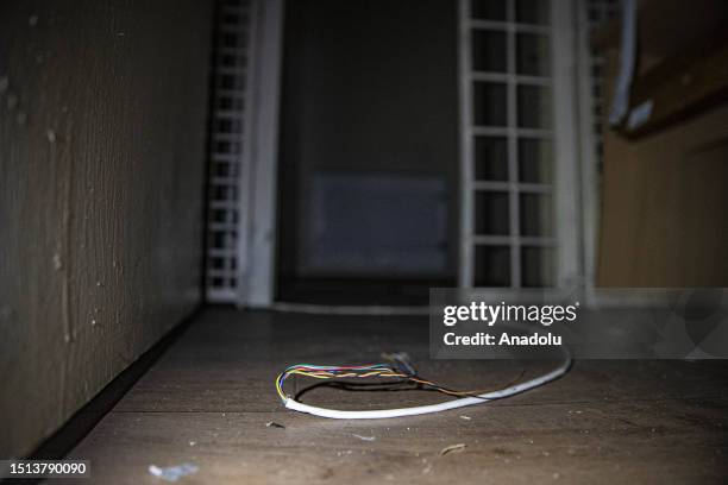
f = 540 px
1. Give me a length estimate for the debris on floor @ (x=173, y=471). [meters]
approx. 0.036 m
